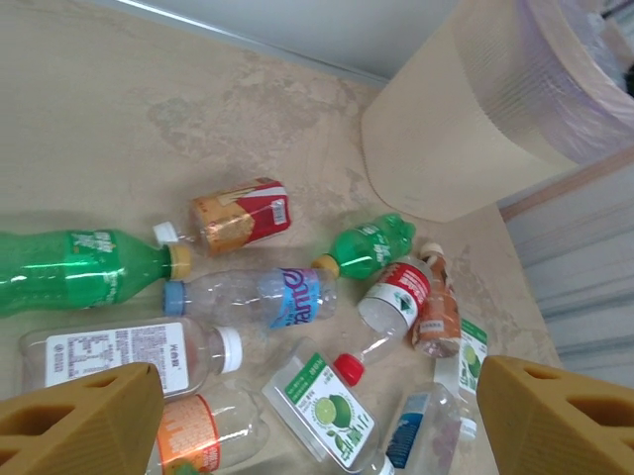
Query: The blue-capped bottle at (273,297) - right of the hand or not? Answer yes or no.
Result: no
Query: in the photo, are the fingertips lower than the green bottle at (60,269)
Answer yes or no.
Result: yes
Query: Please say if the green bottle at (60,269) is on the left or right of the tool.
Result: left
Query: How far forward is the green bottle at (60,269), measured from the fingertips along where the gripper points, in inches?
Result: approx. 6.4 inches
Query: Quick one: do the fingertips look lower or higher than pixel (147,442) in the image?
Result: higher
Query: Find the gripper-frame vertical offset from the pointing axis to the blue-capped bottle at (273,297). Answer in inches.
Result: down by 5.2 inches
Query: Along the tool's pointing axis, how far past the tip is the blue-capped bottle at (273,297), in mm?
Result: approx. 221 millimetres
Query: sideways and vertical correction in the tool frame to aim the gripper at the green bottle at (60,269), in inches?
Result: left by 7.1 inches, down by 2.7 inches
